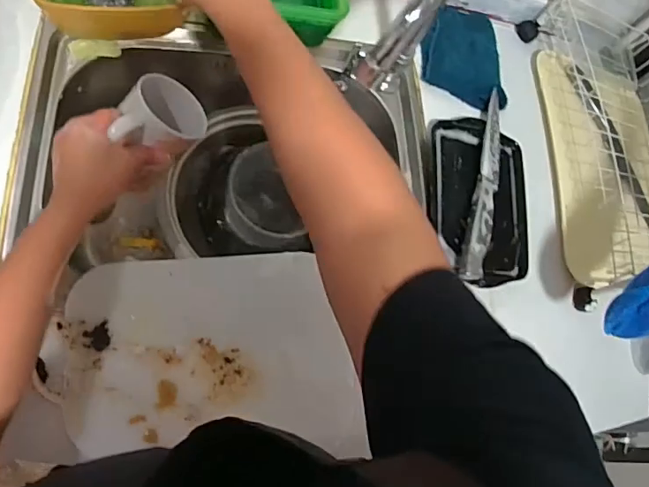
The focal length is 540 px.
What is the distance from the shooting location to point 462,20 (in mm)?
716

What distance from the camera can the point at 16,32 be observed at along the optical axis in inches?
20.20

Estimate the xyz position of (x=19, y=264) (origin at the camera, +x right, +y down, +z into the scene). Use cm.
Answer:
(-22.2, 2.0, 35.3)

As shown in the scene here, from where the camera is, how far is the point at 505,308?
628 mm

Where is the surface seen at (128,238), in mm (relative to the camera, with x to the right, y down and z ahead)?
(-256, -5, 677)

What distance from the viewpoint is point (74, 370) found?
44.8 centimetres

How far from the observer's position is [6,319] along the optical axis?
329mm

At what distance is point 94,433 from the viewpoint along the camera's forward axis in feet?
1.446

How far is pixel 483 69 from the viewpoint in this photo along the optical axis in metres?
0.704

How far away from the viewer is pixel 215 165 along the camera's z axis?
2.299 feet

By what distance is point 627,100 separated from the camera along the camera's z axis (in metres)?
0.787
